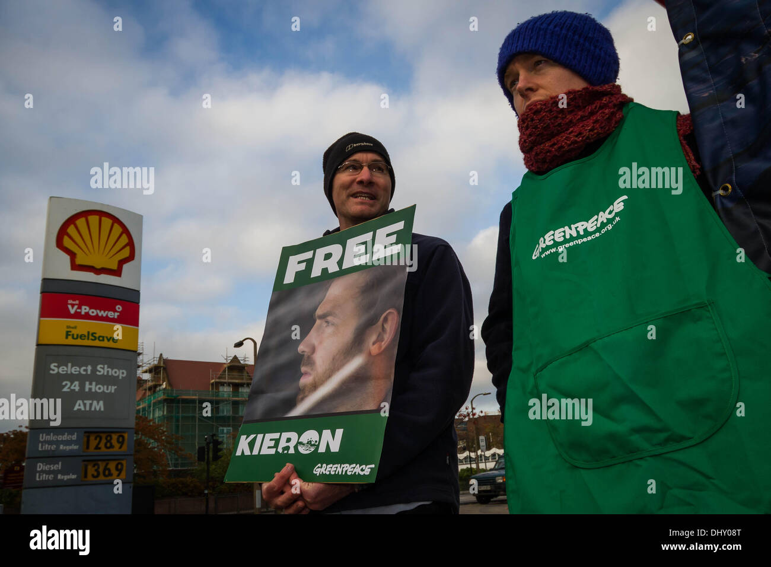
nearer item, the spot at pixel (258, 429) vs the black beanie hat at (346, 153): The spot at pixel (258, 429)
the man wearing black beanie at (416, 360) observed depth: 1.6 meters
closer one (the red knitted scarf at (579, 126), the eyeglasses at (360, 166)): The red knitted scarf
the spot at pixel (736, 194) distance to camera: 1.1 meters
